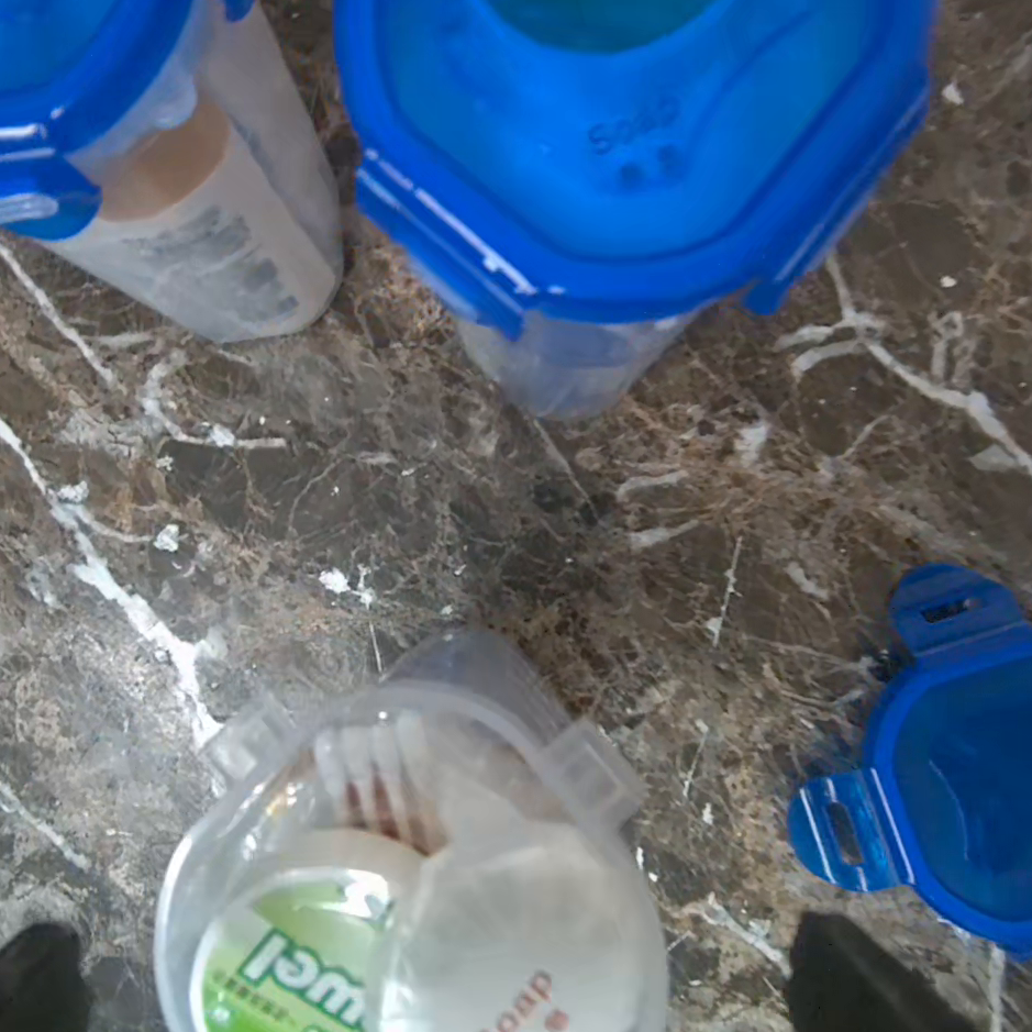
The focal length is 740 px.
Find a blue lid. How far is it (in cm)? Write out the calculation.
Position in the image: (639, 65)
Endpoints: (348, 109), (924, 109)
Size in pixels = 924 - 348 = 576 px
Actual size ≈ 8.3 cm
Depth = focal length · actual size / size in pixels = 740 · 8.3 / 576 = 10.7 cm
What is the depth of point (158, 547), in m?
0.268
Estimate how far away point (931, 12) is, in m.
0.103
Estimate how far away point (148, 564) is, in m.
0.268
